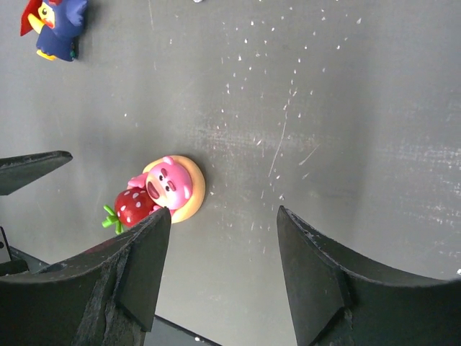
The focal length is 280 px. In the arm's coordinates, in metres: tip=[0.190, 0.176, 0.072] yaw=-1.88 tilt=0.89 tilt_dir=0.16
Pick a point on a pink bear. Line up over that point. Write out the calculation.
Pink bear: at (167, 183)
Spot straight below the gripper: (266, 195)
Gap right in the picture ~ -0.062 m
Gap up in the picture ~ 0.009 m
Picture right, in the arm's axes = (cos(yaw), sin(yaw)) = (cos(-1.88), sin(-1.88)) = (-0.304, -0.953)
Picture up, in the arm's axes = (-sin(yaw), cos(yaw)) = (0.953, -0.304)
Move = gap right * picture right + gap up * picture up = -0.062 * (-0.304, -0.953) + 0.009 * (0.953, -0.304) = (0.027, 0.056) m
New position = tip + move = (0.190, 0.176) + (0.027, 0.056) = (0.217, 0.232) m
Distance to move = sqrt(0.027**2 + 0.056**2) = 0.062 m
Already lined up (within 0.02 m)? 0.062 >= 0.02, so no
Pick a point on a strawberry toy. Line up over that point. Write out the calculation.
Strawberry toy: at (133, 205)
Spot straight below the gripper: (266, 195)
Gap right in the picture ~ -0.081 m
Gap up in the picture ~ -0.007 m
Picture right, in the arm's axes = (cos(yaw), sin(yaw)) = (cos(-1.88), sin(-1.88)) = (-0.304, -0.953)
Picture up, in the arm's axes = (-sin(yaw), cos(yaw)) = (0.953, -0.304)
Move = gap right * picture right + gap up * picture up = -0.081 * (-0.304, -0.953) + (-0.007) * (0.953, -0.304) = (0.018, 0.079) m
New position = tip + move = (0.190, 0.176) + (0.018, 0.079) = (0.208, 0.255) m
Distance to move = sqrt(0.018**2 + 0.079**2) = 0.081 m
Already lined up (within 0.02 m)? 0.081 >= 0.02, so no
